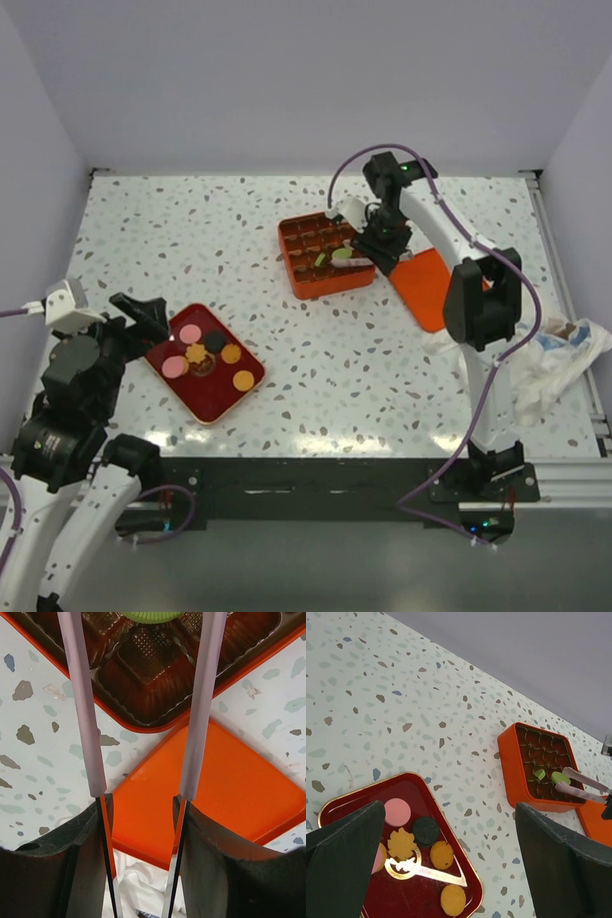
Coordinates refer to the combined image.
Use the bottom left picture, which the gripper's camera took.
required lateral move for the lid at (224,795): right
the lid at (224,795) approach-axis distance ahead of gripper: 2.4 inches
